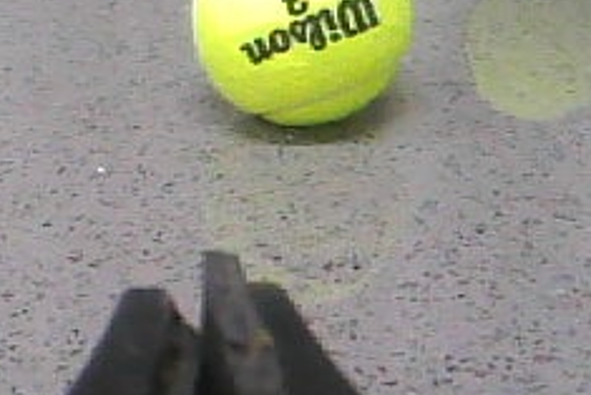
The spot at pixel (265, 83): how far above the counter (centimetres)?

Roughly 2.2cm.

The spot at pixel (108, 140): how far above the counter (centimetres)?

Roughly 0.0cm.

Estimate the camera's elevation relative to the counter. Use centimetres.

Roughly 16.5cm.

